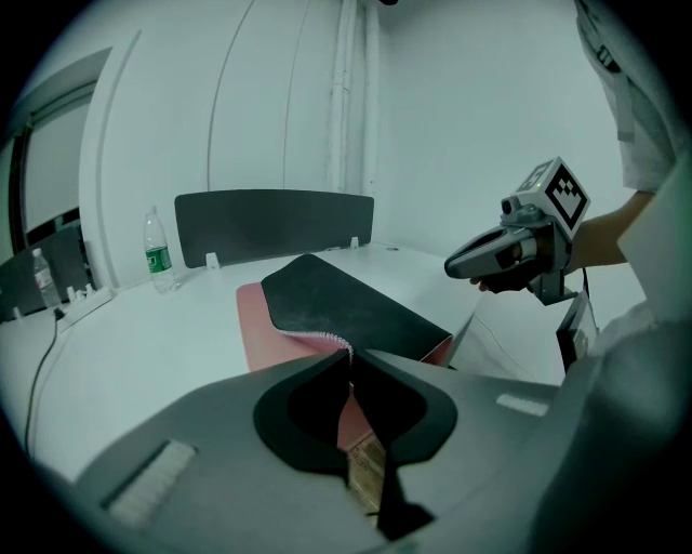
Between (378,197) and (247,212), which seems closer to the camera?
(247,212)

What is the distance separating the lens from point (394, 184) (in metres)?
0.884

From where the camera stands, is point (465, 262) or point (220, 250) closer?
point (465, 262)

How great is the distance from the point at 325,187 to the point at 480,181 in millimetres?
705

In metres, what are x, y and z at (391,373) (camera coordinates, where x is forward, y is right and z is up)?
(0.069, 0.021, -0.047)

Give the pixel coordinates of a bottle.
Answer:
[160, 252]

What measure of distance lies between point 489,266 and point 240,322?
1.192 ft

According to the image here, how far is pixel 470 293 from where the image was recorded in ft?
1.309

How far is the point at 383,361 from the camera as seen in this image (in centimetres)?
8.4

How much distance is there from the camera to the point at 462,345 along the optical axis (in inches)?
27.85

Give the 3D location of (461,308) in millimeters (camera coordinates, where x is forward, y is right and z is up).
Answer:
(325, 258, -79)

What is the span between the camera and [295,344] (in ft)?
0.683

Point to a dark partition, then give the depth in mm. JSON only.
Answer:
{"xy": [270, 221], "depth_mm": 525}

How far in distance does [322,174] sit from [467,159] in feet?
2.247

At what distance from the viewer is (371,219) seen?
0.790 metres

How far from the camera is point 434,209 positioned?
74.5cm

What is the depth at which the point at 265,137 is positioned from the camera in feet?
1.614

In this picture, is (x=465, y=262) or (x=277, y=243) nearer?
(x=465, y=262)

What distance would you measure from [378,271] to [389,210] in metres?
0.594
